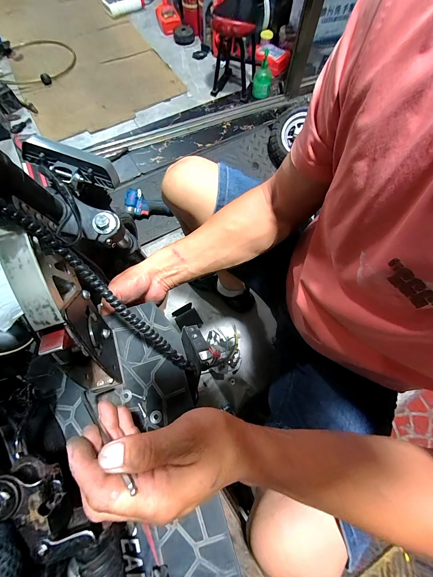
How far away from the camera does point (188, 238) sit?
40.1 centimetres

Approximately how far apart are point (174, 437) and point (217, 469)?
0.136ft

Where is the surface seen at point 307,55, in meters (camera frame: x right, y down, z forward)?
(0.397, -1.017, 1.021)

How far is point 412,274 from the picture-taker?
7.57 inches

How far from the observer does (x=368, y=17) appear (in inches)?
7.33

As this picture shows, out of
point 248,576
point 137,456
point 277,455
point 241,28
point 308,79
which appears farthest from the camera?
point 308,79

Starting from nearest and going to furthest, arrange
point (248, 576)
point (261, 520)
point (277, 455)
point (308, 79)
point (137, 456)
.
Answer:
point (137, 456)
point (277, 455)
point (261, 520)
point (248, 576)
point (308, 79)

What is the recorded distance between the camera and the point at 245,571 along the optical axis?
12.76 inches

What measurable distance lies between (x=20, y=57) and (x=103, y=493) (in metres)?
2.030

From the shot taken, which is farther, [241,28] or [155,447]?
[241,28]

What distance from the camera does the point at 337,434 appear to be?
0.270 m

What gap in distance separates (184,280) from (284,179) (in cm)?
22.4

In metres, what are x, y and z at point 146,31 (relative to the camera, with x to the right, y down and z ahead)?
(-0.406, -1.487, 1.352)

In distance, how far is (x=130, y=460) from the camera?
0.174 metres

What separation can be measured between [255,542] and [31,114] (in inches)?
64.11

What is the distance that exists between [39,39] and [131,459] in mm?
2113

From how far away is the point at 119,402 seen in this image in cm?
31.6

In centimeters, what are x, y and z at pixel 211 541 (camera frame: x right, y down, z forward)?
(-0.5, 29.2, 27.0)

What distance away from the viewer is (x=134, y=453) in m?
0.175

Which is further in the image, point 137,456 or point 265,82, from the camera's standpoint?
point 265,82

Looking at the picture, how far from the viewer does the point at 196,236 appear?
399 millimetres

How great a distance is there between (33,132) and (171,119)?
0.629m

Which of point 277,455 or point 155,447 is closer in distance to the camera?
point 155,447
